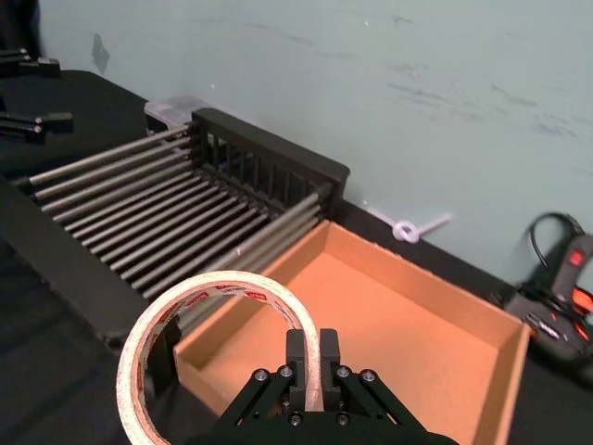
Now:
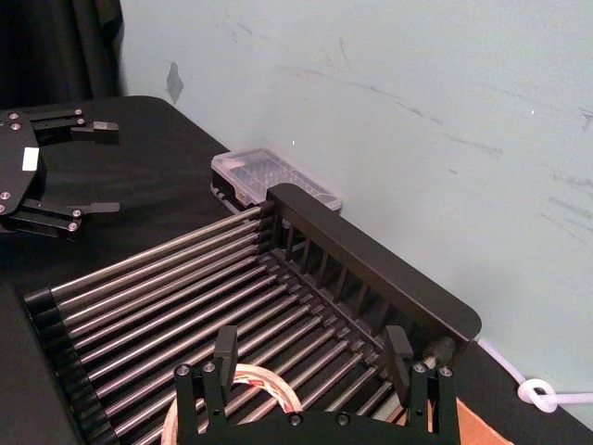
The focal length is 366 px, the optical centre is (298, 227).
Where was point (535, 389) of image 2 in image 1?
[403, 228]
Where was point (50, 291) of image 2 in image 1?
[28, 179]
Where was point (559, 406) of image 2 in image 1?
[420, 237]
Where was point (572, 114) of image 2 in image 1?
[387, 20]
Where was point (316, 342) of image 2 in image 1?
[243, 217]
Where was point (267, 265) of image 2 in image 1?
[201, 176]
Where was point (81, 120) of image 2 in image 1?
[26, 57]
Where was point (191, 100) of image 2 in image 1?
[117, 67]
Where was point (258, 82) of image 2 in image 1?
[176, 37]
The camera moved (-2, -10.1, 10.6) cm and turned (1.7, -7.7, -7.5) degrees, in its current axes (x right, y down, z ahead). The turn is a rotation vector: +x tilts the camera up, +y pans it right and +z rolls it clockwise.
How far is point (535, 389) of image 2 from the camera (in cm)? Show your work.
Same point in image 1: (403, 228)
Lens distortion: small
Without the rotation = (403, 228) rotated by (-1.7, 7.7, 7.5) degrees = (457, 257)
Shift in y = 257 − 389 = -132 px
Pixels from centre = 257 − 227 = 30 px
Depth = (focal length × move down − pixels from centre × move ahead) / shift = (366 × (-10.1) − 30 × 10.6) / (-132) = (-3696.6 − 318) / (-132) = -4014.6 / (-132) = 30.4 cm
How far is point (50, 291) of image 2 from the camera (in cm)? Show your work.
Same point in image 1: (28, 179)
Lens distortion: small
Without the rotation = (28, 179) rotated by (-1.7, 7.7, 7.5) degrees = (105, 165)
Shift in y = 165 − 291 = -126 px
Pixels from centre = 165 − 227 = -62 px
Depth = (focal length × move down − pixels from centre × move ahead) / shift = (366 × (-10.1) − (-62) × 10.6) / (-126) = (-3696.6 − (-657.2)) / (-126) = -3039.4 / (-126) = 24.1 cm
